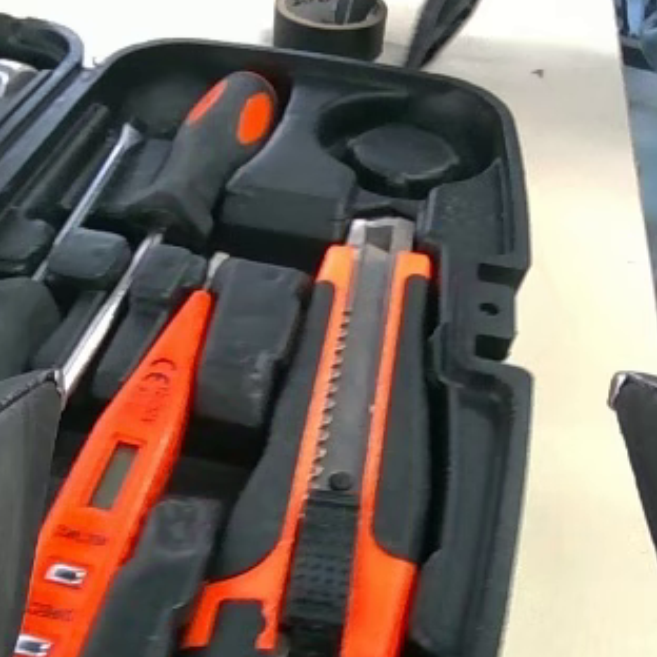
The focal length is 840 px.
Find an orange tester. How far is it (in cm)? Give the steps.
Position in the image: (118, 506)
Opposite edges: (63, 478), (146, 516)
Size in the image = sqrt((146 - 63)**2 + (516 - 478)**2) = 91 px
Physical size ~ 1.9 cm
Distance from the camera = focal length * physical size / size in the image = 840 * 1.9 / 91 = 17.5 cm
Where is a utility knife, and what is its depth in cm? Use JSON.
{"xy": [337, 464], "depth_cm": 17.1}
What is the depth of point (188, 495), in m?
0.179
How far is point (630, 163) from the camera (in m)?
0.293
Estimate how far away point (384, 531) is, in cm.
15.9
